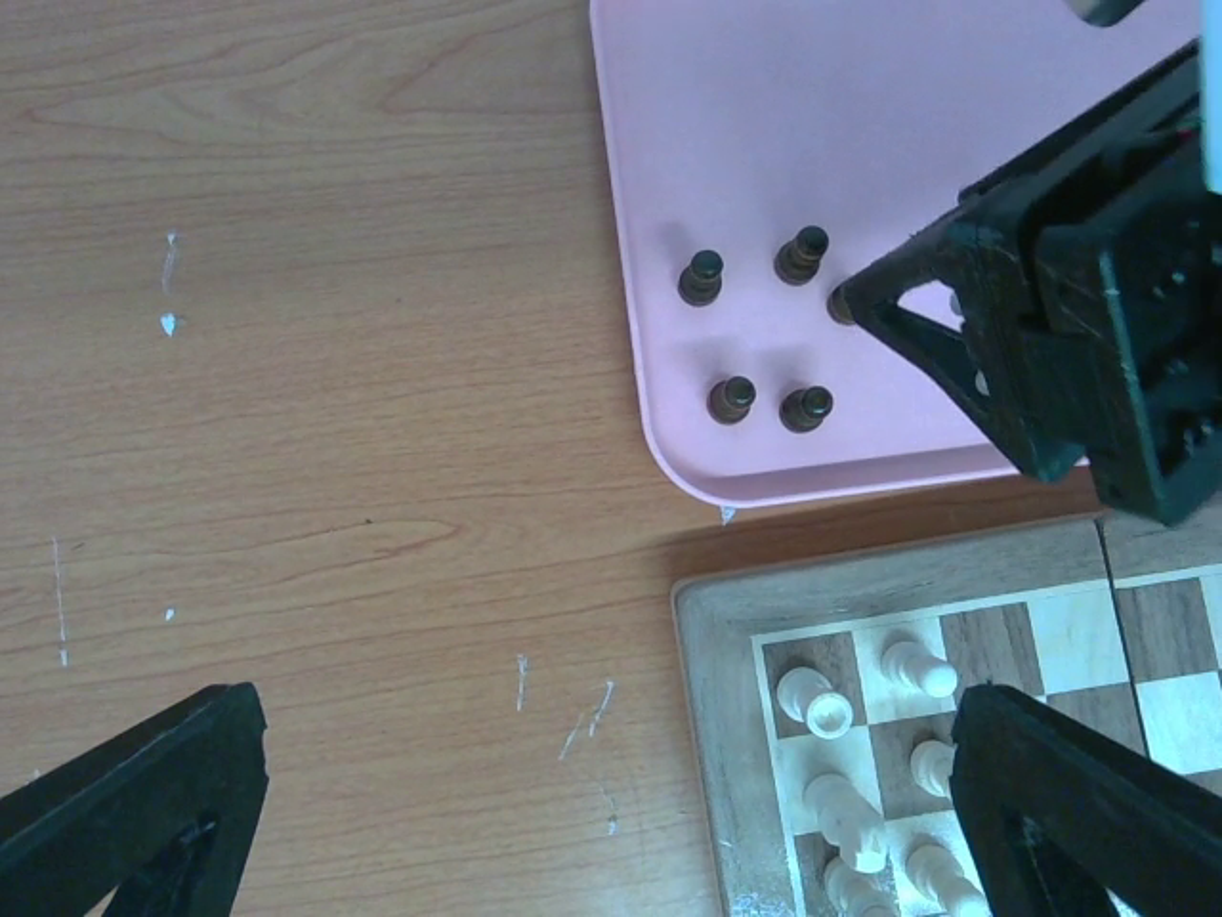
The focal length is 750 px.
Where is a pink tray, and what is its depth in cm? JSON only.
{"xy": [760, 119], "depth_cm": 28.3}
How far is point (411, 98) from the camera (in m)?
0.29
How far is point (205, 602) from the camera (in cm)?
26.8
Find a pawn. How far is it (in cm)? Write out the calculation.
Position in the image: (909, 663)
Opposite edges: (884, 652), (955, 687)
Span in the image = sqrt((955 - 884)^2 + (687 - 652)^2) = 79 px
Actual span ≈ 2.4 cm
Depth = focal length * actual span / span in the image = 750 * 2.4 / 79 = 22.8 cm
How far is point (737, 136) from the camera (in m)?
0.28
